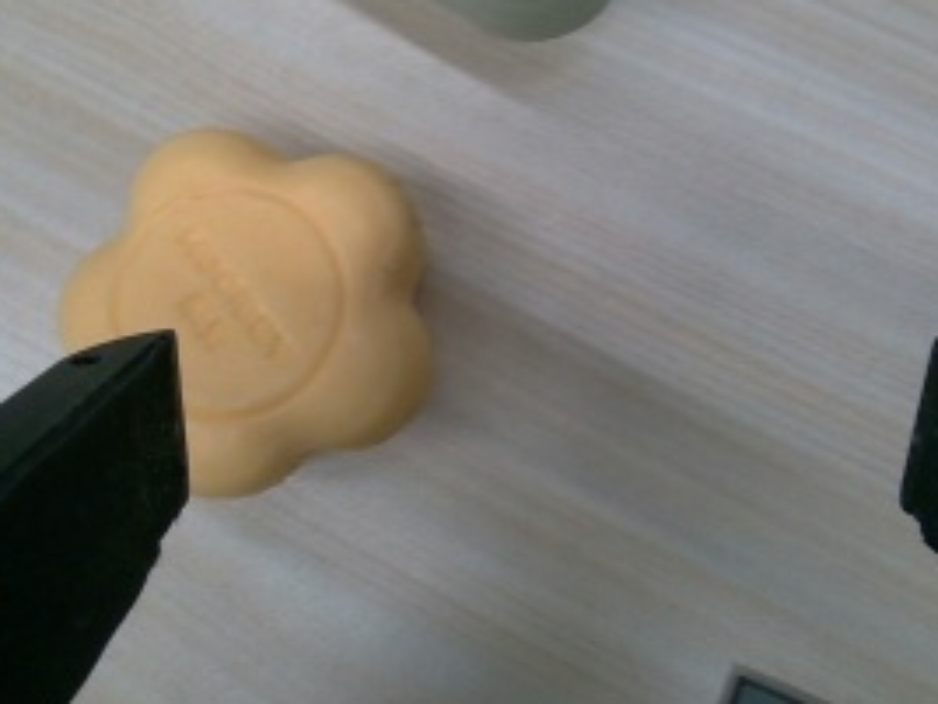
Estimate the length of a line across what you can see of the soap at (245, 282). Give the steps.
Actual size ≈ 6.2 cm
Opposite edges: (142, 168), (384, 436)
Apparent size = √((384 − 142)² + (436 − 168)²) = 361 px
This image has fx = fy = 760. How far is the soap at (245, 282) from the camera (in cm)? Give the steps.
Distance = focal length × actual size ÷ apparent size = 760 × 6.2 ÷ 361 = 13.1 cm
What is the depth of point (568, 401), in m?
0.152
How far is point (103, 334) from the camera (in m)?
0.124
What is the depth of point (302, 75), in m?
0.162
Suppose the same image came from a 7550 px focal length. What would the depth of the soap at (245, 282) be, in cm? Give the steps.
Distance = focal length × actual size ÷ apparent size = 7550 × 6.2 ÷ 361 = 129.7 cm
